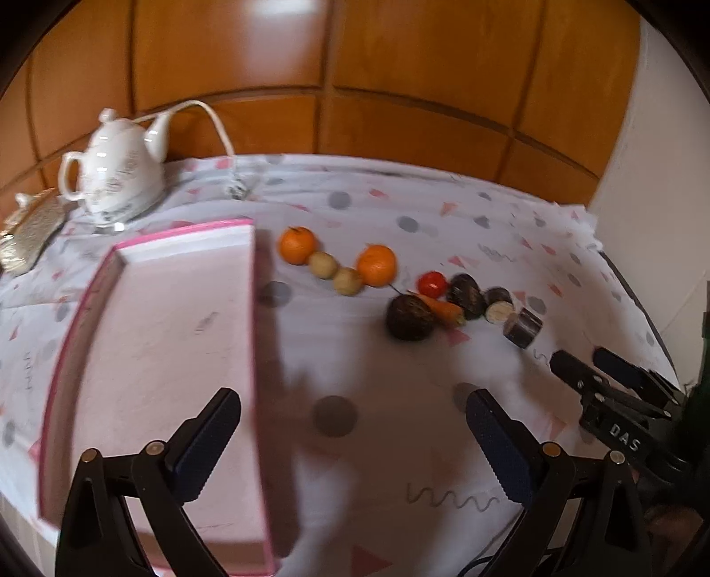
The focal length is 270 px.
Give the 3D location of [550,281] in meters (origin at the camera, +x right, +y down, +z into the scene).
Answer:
(0.298, -0.043, 0.329)

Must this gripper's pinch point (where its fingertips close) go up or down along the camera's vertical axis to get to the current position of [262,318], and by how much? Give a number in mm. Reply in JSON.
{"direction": "up", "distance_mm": 27}

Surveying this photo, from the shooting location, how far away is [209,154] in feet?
1.312

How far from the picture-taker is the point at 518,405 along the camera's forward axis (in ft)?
0.625

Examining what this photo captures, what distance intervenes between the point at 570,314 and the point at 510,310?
0.150m

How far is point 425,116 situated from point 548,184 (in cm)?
36.4

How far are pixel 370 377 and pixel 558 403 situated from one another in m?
0.188

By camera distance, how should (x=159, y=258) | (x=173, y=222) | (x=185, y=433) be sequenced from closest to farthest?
(x=185, y=433) < (x=159, y=258) < (x=173, y=222)

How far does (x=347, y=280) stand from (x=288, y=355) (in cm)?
8.4

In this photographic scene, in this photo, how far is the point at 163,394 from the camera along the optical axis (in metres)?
0.157

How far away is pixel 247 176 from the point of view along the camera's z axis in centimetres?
40.6

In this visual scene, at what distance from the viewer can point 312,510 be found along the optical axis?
0.128m

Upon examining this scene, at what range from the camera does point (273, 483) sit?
0.443 feet

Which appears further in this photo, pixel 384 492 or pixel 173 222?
pixel 173 222

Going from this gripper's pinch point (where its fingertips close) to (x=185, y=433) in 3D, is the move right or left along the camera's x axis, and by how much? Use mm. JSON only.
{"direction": "left", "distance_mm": 53}

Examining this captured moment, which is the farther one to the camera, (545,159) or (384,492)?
(545,159)

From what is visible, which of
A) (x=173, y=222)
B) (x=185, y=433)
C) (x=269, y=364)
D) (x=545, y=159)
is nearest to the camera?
(x=185, y=433)

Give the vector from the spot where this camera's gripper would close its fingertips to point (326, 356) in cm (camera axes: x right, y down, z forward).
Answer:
(-1.9, 0.1, 7.2)

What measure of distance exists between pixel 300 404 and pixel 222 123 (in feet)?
1.578

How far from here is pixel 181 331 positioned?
0.639ft

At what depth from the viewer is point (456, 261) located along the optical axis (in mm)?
320

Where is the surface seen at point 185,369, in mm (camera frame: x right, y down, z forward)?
(-125, 45, 174)

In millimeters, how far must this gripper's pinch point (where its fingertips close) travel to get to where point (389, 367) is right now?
80

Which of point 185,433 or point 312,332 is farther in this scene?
point 312,332

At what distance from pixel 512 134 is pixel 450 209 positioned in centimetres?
29.0

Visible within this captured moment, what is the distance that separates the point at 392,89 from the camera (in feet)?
1.159

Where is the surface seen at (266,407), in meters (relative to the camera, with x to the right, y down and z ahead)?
(-0.058, 0.066, 0.168)
